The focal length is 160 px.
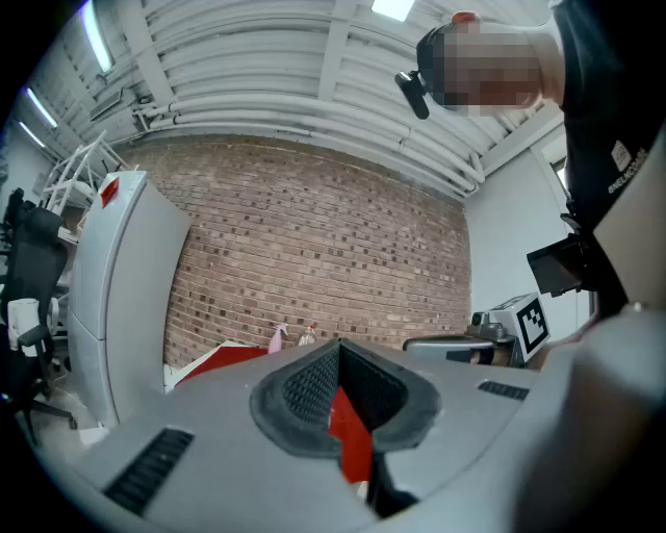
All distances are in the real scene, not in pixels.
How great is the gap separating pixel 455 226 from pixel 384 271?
3.835 ft

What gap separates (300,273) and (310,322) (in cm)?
34.4

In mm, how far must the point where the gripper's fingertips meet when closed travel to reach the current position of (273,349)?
963

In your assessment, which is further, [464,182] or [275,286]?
[464,182]

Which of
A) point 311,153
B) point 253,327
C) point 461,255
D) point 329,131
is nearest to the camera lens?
point 253,327

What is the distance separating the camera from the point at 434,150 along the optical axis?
107.9cm

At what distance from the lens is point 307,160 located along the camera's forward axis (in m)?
1.265

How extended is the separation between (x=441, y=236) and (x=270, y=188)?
5.564 feet

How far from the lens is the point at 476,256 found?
1.467 m

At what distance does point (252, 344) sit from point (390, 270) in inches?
45.59

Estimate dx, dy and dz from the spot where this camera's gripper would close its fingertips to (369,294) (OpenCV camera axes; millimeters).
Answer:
(249, 166, 1046)

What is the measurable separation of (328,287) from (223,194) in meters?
1.126

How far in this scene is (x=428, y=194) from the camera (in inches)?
60.64

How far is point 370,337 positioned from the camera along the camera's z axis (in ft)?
3.589

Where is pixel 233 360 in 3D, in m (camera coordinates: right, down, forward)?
(-0.509, 0.478, 0.633)

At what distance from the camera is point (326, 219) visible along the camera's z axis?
1193 mm

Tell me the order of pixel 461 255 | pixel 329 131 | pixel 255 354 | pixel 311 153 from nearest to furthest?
pixel 255 354 → pixel 329 131 → pixel 311 153 → pixel 461 255

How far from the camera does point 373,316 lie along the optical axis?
1.128m

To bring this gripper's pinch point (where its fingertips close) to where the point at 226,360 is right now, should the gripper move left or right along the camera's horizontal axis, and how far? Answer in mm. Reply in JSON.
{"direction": "left", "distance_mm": 538}

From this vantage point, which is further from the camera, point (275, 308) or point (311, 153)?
point (311, 153)

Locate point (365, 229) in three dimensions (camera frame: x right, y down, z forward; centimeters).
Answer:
(24.5, -29.0, 125.2)

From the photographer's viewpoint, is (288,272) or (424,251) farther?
(424,251)

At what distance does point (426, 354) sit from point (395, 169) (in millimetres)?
1843

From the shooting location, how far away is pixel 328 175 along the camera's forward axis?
1.278m

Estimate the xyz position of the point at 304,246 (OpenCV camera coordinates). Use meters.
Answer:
(-0.226, -0.136, 1.116)

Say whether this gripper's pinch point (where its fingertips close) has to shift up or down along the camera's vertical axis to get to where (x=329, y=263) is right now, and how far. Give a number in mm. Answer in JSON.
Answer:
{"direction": "up", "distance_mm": 62}

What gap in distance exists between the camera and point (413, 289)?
125.0cm
